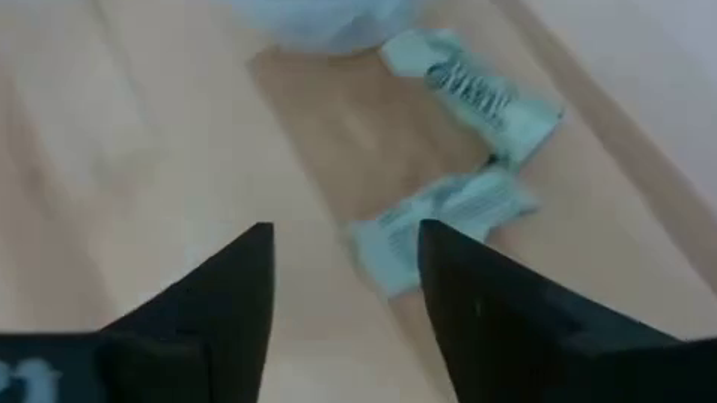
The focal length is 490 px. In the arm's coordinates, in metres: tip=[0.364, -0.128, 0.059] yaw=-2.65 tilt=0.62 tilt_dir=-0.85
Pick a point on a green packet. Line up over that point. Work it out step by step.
Green packet: pixel (515, 119)
Spot straight below the gripper: (366, 260)
Offset right in the image ≈ 0.055 m
Offset up in the image ≈ 0.048 m
Image right, in the arm's axes = (cos(yaw), sin(yaw)) = (cos(-2.65), sin(-2.65)) = (-0.882, -0.472)
Image up, in the arm's axes = (-sin(yaw), cos(yaw)) = (0.472, -0.882)
Move = offset right * image right + offset up * image up = 0.055 * (-0.882, -0.472) + 0.048 * (0.472, -0.882) = (-0.026, -0.068) m
Goal = tip + move = (0.364, -0.128) + (-0.026, -0.068) = (0.338, -0.196) m
Length of the move = sqrt((-0.026)^2 + (-0.068)^2) = 0.073 m
Lined up before the move (within 0.02 m)? 0.073 >= 0.02, so no
